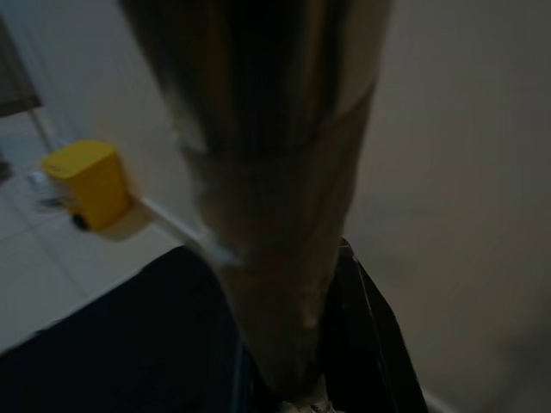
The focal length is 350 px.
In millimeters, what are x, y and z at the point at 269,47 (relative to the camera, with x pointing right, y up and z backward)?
(-1, 18, -40)

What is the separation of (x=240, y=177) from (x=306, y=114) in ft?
0.04

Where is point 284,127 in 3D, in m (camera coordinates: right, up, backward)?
(0.001, 0.009, -0.044)

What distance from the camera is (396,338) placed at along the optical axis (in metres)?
0.07

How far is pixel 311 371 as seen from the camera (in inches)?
2.64

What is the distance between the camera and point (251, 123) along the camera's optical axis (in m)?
0.04

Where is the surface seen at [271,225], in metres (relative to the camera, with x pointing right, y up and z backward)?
(-0.001, -0.003, -0.049)

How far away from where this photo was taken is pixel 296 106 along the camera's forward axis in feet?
0.14

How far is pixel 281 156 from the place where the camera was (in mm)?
45

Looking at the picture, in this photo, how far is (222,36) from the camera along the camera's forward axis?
3.9 cm

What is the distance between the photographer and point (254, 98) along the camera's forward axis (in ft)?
0.14

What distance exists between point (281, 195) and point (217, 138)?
1.1cm

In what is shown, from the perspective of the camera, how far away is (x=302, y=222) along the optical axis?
50 millimetres

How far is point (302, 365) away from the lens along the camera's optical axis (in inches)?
2.55

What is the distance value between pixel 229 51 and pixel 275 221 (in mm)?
22

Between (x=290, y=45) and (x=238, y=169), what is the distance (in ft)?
0.05
